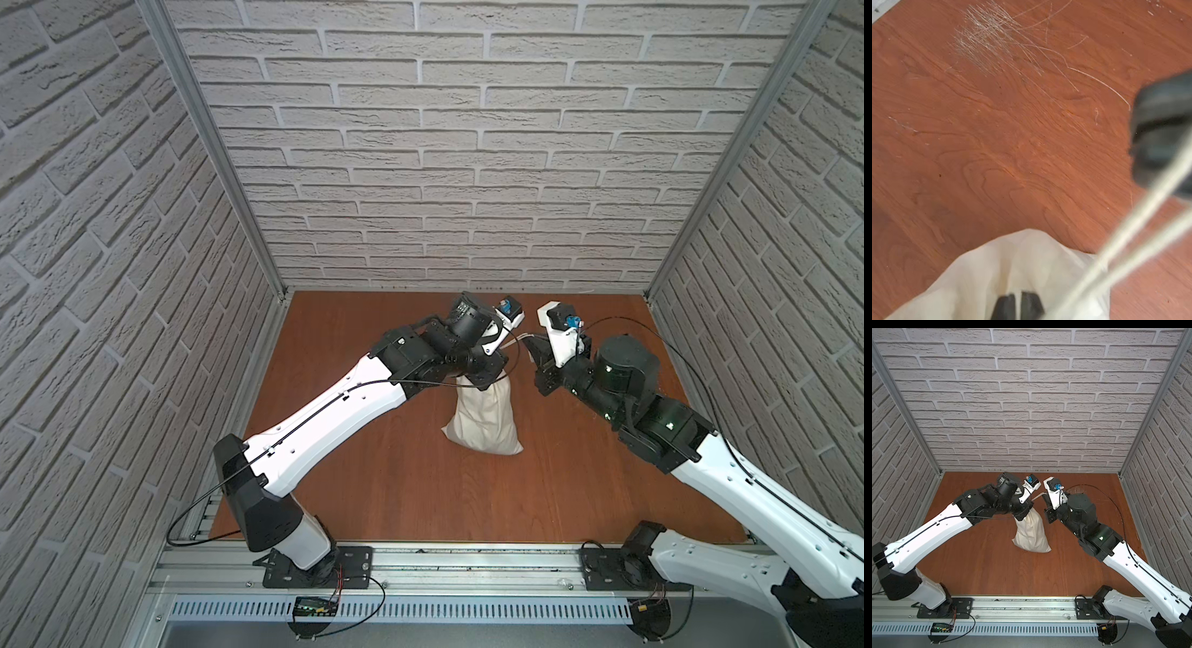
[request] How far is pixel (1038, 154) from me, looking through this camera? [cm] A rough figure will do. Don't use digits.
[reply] Forty-three centimetres
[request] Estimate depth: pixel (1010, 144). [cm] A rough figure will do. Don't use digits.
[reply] Forty-four centimetres
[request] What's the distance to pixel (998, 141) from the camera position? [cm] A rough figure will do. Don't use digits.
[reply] Forty-four centimetres
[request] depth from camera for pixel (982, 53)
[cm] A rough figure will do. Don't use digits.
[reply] Forty-eight centimetres
